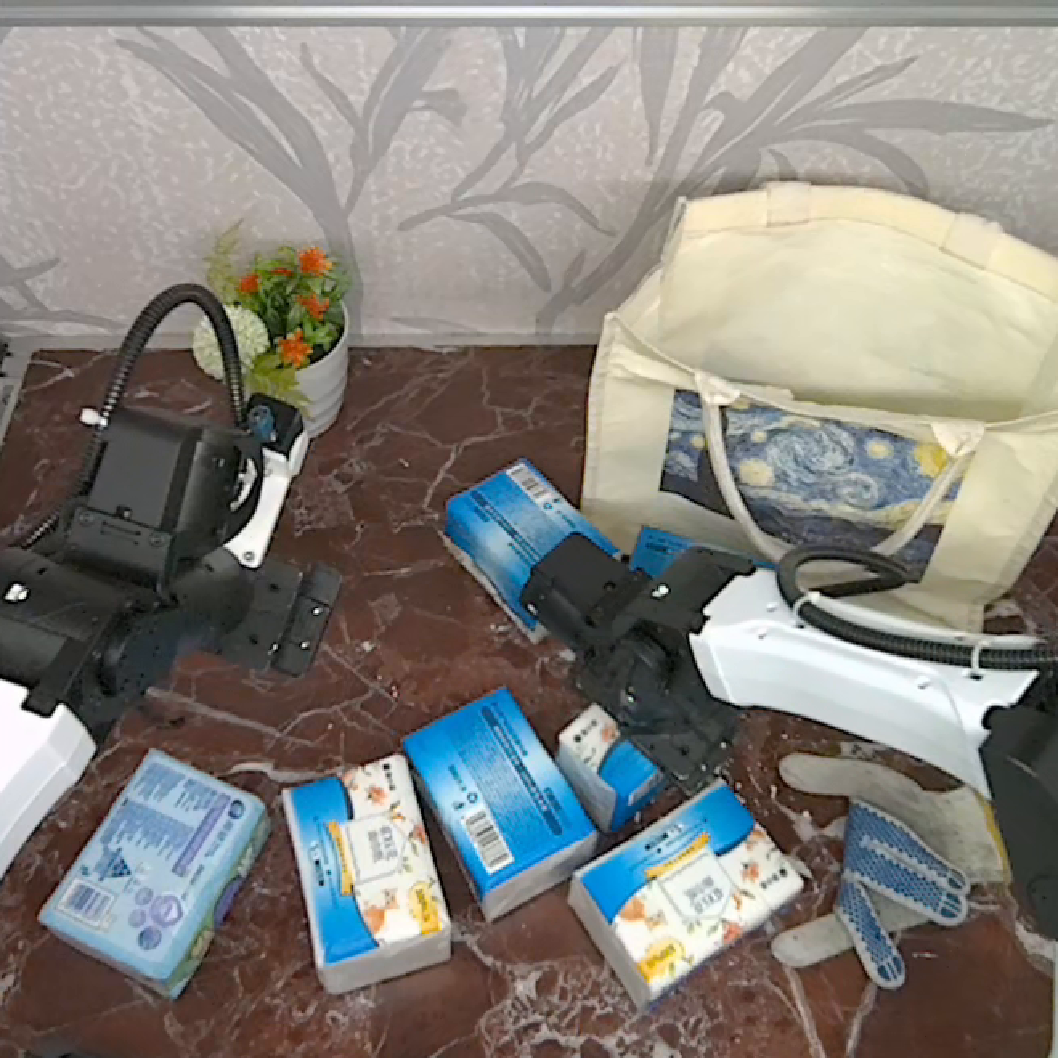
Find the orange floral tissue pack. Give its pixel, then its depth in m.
(671, 893), 0.801 m
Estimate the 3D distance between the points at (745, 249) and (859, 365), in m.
0.163
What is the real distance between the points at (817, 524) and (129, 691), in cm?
61.7
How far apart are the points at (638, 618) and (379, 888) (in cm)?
29.4
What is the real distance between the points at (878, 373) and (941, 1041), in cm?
52.5
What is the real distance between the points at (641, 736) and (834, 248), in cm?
44.0
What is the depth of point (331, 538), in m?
1.085
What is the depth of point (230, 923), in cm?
85.5
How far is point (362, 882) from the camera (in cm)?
80.8
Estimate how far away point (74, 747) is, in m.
0.486
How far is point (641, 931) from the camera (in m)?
0.787
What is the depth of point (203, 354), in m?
1.022
